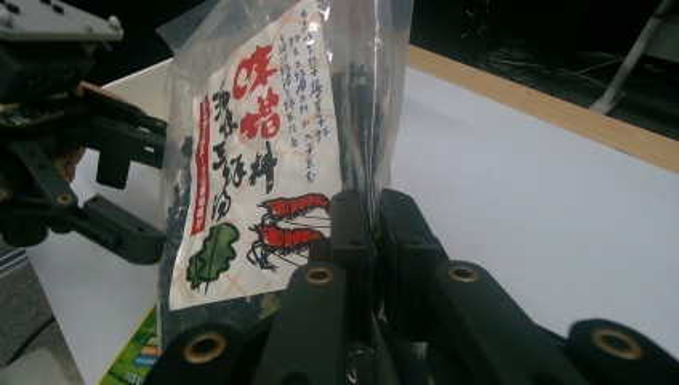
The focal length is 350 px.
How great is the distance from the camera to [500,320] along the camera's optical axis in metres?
0.056

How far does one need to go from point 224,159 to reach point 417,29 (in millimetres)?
1721

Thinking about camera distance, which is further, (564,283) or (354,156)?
(564,283)

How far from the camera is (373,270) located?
90 mm

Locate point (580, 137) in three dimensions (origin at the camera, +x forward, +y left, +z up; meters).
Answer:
(0.399, -0.279, 0.064)

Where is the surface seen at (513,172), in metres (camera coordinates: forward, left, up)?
(0.365, -0.183, 0.021)

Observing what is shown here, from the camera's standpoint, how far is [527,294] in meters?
0.274

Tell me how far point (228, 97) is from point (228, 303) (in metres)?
0.092

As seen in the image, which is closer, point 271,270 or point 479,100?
point 271,270

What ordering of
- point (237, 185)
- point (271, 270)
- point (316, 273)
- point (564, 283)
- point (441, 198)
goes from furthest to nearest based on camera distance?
point (441, 198)
point (564, 283)
point (237, 185)
point (271, 270)
point (316, 273)

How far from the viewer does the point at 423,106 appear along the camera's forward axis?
45.1 cm

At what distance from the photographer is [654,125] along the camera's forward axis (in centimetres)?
144.2

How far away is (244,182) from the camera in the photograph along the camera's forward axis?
134 millimetres

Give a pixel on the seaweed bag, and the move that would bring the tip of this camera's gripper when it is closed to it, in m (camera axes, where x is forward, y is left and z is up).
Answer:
(257,193), offset (0.015, 0.039, 0.006)

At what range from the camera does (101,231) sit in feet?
0.576

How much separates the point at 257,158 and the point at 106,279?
0.835ft

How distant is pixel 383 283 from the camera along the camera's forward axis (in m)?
0.089

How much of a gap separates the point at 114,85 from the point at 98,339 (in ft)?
0.773
